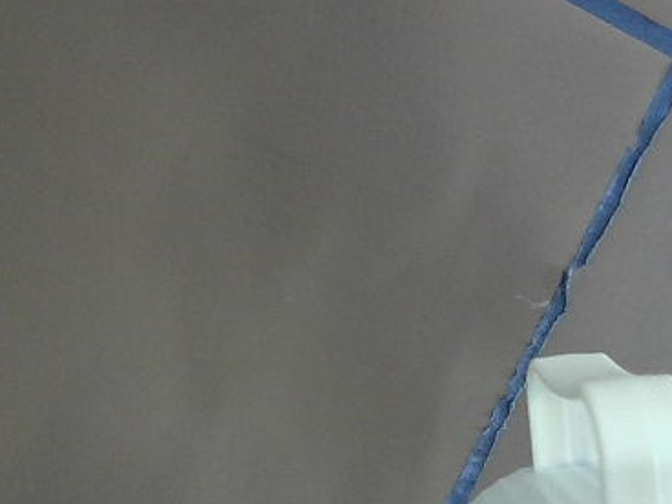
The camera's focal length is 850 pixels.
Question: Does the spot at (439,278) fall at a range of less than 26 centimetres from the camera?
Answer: No

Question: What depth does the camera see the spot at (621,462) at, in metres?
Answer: 0.148 metres

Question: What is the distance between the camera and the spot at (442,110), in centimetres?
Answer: 36.5 centimetres

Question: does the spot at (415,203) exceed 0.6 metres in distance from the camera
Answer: No

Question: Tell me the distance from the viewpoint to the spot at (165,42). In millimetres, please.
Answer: 354 millimetres

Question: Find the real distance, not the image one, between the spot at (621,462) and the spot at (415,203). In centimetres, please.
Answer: 23.2 centimetres

